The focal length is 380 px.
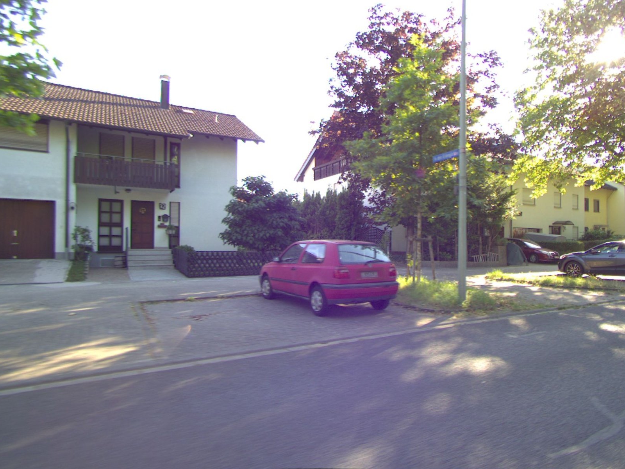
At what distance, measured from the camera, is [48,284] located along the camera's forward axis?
35.1 ft

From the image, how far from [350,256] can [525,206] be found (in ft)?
90.3

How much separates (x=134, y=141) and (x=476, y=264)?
1768cm

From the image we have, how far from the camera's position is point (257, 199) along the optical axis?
15.1m

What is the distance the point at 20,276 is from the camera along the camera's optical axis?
465 inches

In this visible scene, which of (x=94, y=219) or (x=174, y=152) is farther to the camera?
(x=174, y=152)

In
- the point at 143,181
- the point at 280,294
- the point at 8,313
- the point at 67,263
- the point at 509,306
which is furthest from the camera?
the point at 143,181

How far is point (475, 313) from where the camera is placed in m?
7.42

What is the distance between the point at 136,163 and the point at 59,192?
9.53ft

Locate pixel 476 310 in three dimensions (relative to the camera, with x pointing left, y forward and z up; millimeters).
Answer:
(-3299, 7637, -1459)

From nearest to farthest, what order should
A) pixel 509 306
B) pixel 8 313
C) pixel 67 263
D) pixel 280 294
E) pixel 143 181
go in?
pixel 8 313 < pixel 509 306 < pixel 280 294 < pixel 67 263 < pixel 143 181

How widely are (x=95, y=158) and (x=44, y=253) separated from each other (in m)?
3.94

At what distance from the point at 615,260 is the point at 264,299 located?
1413 centimetres

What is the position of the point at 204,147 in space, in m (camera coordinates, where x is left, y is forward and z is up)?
(5.19, 18.77, 4.01)

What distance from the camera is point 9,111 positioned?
644 cm

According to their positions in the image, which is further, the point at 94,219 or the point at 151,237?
the point at 151,237

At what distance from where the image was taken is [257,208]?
15465mm

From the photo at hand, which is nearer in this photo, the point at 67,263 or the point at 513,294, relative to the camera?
the point at 513,294

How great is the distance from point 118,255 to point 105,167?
3666 mm

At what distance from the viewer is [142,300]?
8663 millimetres

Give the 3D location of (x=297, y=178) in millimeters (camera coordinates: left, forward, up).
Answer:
(1319, 35272, 4935)

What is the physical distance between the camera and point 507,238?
24.5 meters

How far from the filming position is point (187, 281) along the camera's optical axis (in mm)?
11621
